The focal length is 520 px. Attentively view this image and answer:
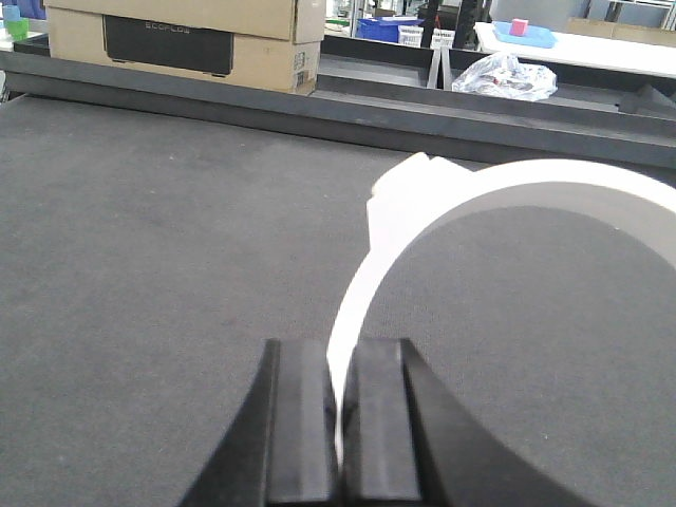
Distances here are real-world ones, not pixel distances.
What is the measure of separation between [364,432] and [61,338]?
19.45 inches

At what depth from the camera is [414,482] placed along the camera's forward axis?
0.256 feet

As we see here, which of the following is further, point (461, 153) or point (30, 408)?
point (461, 153)

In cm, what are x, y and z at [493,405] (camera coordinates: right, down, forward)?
(13.9, 15.1, 47.7)

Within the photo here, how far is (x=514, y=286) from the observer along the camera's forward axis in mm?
639

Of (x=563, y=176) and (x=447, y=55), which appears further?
(x=447, y=55)

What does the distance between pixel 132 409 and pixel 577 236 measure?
62.1 centimetres

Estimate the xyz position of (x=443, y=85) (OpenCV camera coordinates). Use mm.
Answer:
(306, -453, 1566)

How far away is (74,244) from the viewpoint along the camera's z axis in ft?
2.07

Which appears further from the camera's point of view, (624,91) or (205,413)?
(624,91)

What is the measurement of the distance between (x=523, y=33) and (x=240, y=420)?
102.46 inches

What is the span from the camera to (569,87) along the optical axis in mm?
1883

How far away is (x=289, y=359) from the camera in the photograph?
10.2 centimetres

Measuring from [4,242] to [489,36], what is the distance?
7.052ft

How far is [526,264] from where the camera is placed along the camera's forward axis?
2.242 feet

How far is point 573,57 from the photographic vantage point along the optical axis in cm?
206.6

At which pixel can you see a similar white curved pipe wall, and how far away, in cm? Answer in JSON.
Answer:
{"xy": [549, 184], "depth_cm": 14.3}

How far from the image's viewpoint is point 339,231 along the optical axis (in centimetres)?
71.3

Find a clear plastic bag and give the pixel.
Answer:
[504,73]
